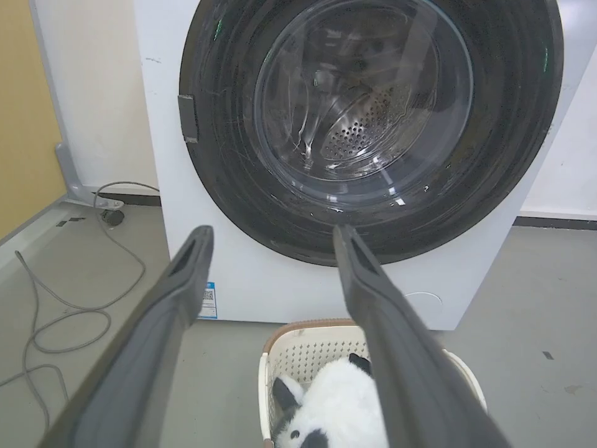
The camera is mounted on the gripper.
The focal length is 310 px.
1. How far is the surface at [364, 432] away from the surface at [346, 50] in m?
0.526
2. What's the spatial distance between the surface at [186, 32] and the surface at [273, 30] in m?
0.110
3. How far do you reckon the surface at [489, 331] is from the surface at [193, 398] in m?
0.672
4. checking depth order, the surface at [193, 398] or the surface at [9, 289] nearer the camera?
surface at [193, 398]
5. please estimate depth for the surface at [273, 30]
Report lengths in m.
0.372
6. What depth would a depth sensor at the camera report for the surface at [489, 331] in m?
0.740
